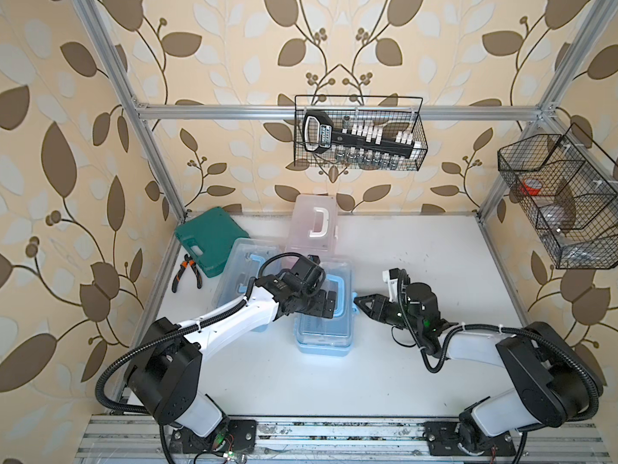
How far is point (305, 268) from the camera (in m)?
0.67
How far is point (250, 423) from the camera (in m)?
0.77
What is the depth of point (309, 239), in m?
1.00
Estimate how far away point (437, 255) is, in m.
1.10
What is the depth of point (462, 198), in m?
1.20
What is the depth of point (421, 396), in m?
0.82
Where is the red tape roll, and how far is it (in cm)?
(530, 186), 82.2 cm
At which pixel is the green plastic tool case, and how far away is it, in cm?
(210, 235), 109.2 cm
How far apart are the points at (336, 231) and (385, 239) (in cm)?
20.4
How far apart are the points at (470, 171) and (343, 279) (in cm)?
62.3
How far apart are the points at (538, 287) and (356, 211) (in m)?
0.65
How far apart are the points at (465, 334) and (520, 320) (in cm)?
48.6
